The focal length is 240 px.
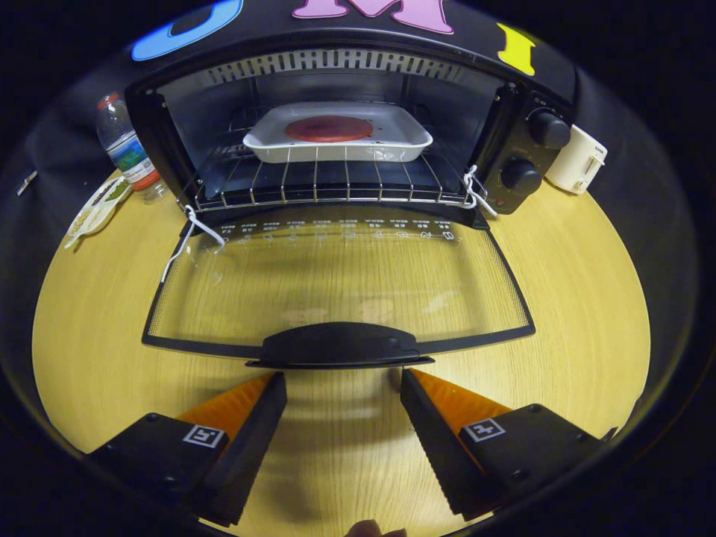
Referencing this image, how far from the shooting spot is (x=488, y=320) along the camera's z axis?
0.580ft

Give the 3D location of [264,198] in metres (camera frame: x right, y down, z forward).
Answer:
(-0.076, -0.067, 0.184)

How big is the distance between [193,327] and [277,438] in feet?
0.386

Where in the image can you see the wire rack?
[337, 186]

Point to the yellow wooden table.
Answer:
[575, 313]

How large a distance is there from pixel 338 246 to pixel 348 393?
134mm

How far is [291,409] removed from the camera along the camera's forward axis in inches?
5.23

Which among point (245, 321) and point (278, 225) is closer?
point (245, 321)

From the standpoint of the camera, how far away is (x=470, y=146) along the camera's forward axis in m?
0.165

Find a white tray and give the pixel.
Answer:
(337,142)

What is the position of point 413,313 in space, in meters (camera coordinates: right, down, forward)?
(0.042, 0.038, 0.178)

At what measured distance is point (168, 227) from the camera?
217 mm

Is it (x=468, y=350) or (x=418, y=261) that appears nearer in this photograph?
(x=468, y=350)

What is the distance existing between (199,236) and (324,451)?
0.245 meters

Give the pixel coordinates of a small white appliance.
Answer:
[576,159]

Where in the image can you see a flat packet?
(98, 208)

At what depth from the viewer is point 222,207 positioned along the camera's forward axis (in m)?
0.182

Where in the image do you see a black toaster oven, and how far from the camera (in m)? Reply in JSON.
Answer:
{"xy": [523, 161], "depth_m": 0.151}

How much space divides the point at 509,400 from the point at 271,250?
0.248 meters

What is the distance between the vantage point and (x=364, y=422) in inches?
5.16

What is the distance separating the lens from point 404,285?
0.626 ft

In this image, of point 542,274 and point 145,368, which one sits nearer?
point 145,368

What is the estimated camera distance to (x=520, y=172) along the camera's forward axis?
15.5 cm
